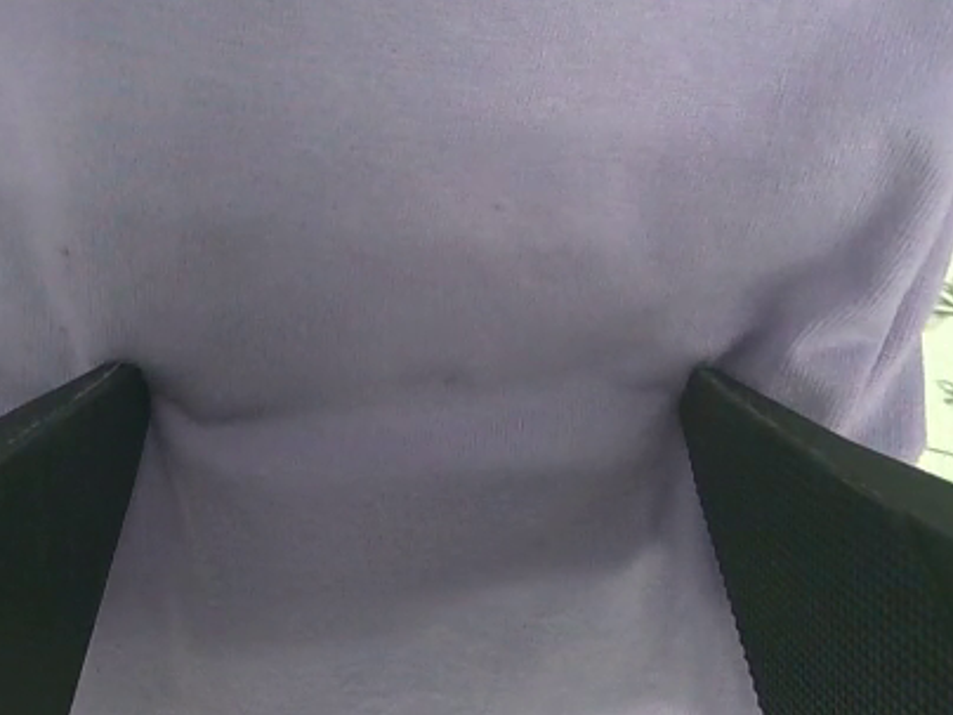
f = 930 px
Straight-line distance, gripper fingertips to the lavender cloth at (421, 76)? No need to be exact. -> Around 5 cm
